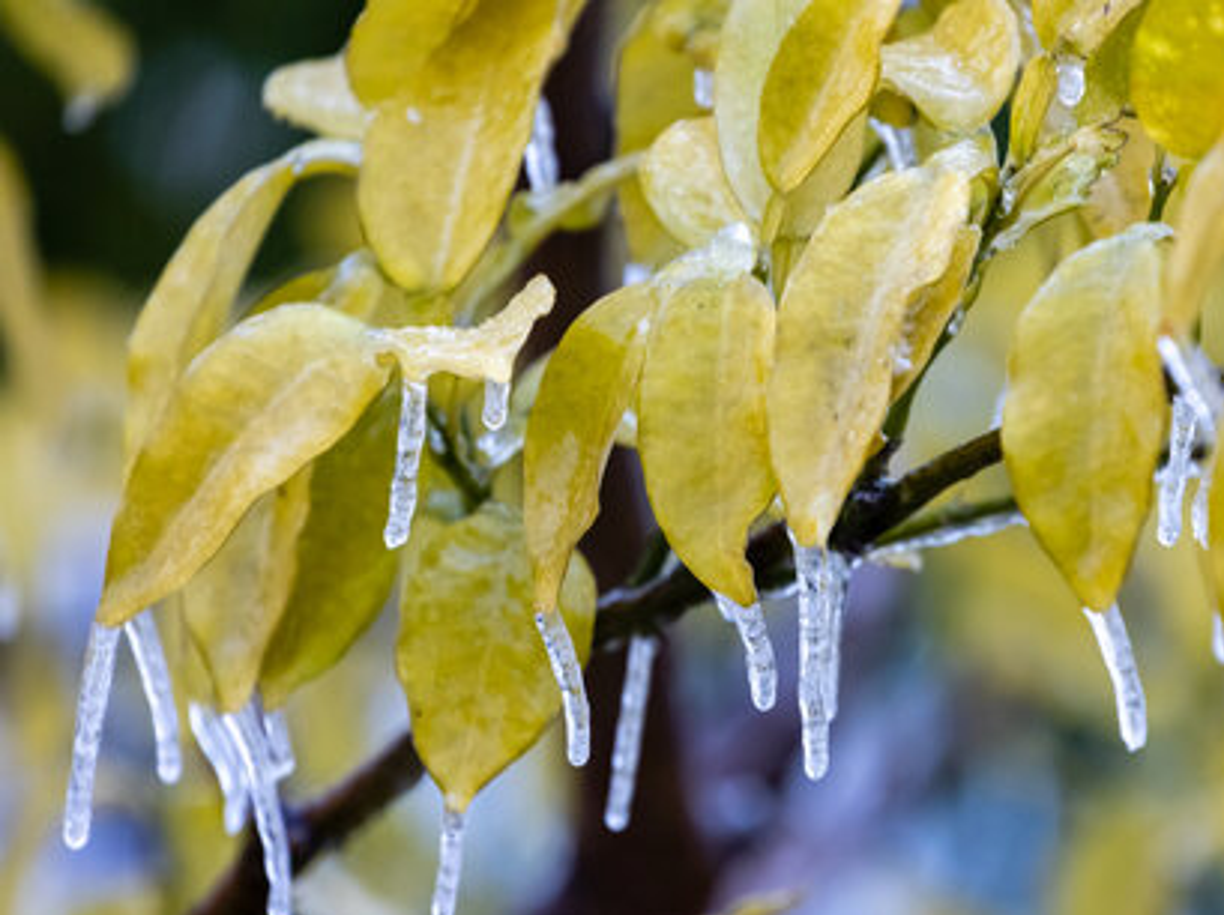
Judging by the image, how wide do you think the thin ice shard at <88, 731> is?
0.5 centimeters
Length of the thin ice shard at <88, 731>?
4.5 centimeters
